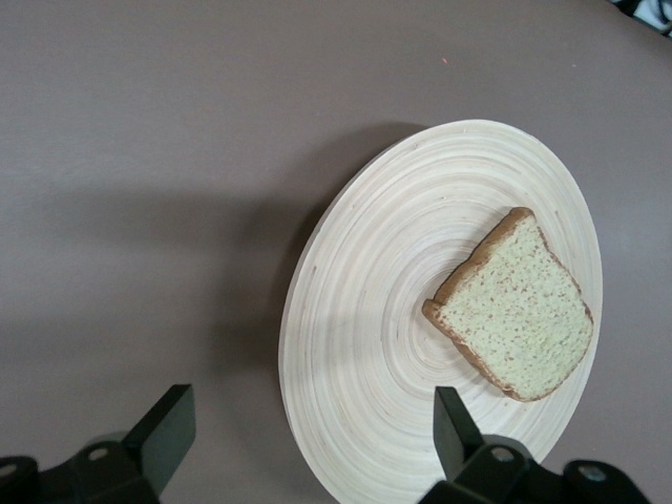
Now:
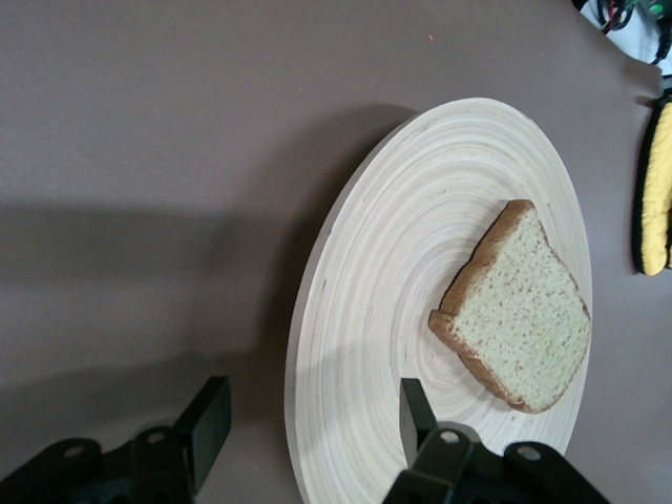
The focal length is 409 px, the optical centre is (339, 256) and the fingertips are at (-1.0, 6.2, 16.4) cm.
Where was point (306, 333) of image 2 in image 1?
[295, 304]
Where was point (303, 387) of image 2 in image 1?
[291, 343]
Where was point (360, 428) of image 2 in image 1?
[347, 385]
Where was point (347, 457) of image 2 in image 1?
[332, 404]
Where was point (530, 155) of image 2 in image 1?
[534, 167]
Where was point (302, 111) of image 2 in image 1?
[317, 131]
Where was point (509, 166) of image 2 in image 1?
[512, 177]
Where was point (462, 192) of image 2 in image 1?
[461, 199]
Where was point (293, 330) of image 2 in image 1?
[287, 300]
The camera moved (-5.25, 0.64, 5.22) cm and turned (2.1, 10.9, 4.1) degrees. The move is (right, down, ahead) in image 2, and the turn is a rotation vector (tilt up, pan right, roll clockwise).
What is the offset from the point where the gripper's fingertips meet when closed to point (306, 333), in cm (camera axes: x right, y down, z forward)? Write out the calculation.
In image 1: (295, 304)
Lens distortion: small
Without the rotation = (295, 304) rotated by (-2.1, -10.9, -4.1) degrees = (218, 328)
Shift in x = 218 − 306 = -88 px
Pixels from centre = 218 − 339 = -121 px
Depth = (focal length × move right − pixels from centre × move ahead) / shift = (409 × (-5.25) − (-121) × 5.22) / (-88) = (-2147.25 − (-631.62)) / (-88) = -1515.63 / (-88) = 17.2 cm
Right of the camera = (x − centre x) × depth / focal length = (306 − 339) × 17.2 / 409 = -1.4 cm
Down from the camera = (y − centre y) × depth / focal length = (333 − 256) × 17.2 / 409 = 3.2 cm
From the fingertips = (right, down, depth) − fingertips = (-1.4, 3.2, 17.2) − (-1.0, 6.2, 16.4) = (-0.4, -3.0, 0.8) cm
Between the fingers? no
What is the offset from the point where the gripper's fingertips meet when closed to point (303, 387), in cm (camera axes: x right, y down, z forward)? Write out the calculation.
In image 1: (291, 343)
Lens distortion: small
Without the rotation = (291, 343) rotated by (-2.1, -10.9, -4.1) degrees = (216, 369)
Shift in x = 216 − 303 = -87 px
Pixels from centre = 216 − 339 = -123 px
Depth = (focal length × move right − pixels from centre × move ahead) / shift = (409 × (-5.25) − (-123) × 5.22) / (-87) = (-2147.25 − (-642.06)) / (-87) = -1505.19 / (-87) = 17.3 cm
Right of the camera = (x − centre x) × depth / focal length = (303 − 339) × 17.3 / 409 = -1.5 cm
Down from the camera = (y − centre y) × depth / focal length = (387 − 256) × 17.3 / 409 = 5.5 cm
From the fingertips = (right, down, depth) − fingertips = (-1.5, 5.5, 17.3) − (-1.0, 6.2, 16.4) = (-0.5, -0.7, 0.9) cm
Between the fingers? maybe
